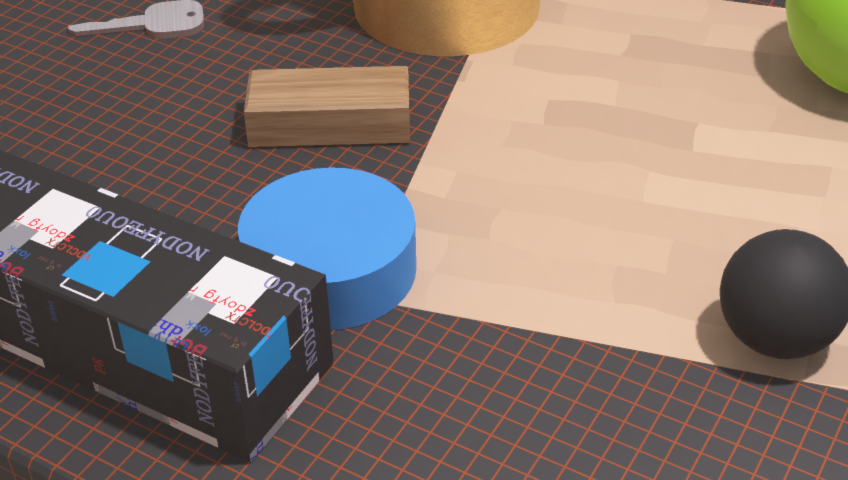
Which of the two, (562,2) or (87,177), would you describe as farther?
(562,2)

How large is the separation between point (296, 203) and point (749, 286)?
0.150 metres

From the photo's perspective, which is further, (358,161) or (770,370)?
(358,161)

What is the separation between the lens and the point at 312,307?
1.241ft

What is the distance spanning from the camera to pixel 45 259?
0.385 metres

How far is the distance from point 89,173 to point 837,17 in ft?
0.921

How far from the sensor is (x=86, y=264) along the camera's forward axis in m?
0.383

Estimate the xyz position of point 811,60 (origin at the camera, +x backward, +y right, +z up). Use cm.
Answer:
(-49.2, 14.7, 6.8)

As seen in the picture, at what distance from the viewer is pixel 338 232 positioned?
42.0cm

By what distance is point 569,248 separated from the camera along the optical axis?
0.444 m

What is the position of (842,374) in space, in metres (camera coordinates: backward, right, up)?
(-0.398, 0.129, -0.041)

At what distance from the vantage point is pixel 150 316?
0.366 m

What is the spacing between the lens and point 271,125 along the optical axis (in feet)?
1.581

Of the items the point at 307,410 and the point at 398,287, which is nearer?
the point at 307,410

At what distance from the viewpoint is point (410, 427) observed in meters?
0.385

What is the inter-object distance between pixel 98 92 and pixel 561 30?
7.63 inches

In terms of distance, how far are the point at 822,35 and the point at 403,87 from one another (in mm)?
157
